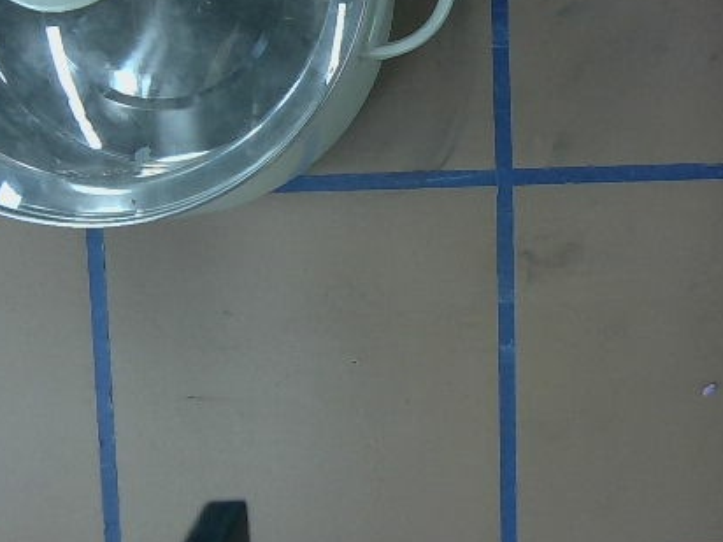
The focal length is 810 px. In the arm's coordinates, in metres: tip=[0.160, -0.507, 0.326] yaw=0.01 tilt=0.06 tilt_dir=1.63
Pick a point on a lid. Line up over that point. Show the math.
Lid: pixel (197, 55)
Going straight down, the gripper lands at: (454, 289)
Error right in the picture ≈ -0.120 m
Error up in the picture ≈ 0.125 m
Picture right, in the arm's axes = (cos(yaw), sin(yaw)) = (cos(0.01), sin(0.01)) = (1.000, 0.010)
Picture up, in the arm's axes = (-sin(yaw), cos(yaw)) = (-0.010, 1.000)
Move = error right * picture right + error up * picture up = -0.120 * (1.000, 0.010) + 0.125 * (-0.010, 1.000) = (-0.121, 0.124) m
Target = tip + move = (0.160, -0.507) + (-0.121, 0.124) = (0.039, -0.383) m
Length of the move = sqrt((-0.121)^2 + 0.124^2) = 0.173 m
Already lined up (within 0.02 m)? 0.173 >= 0.02, so no
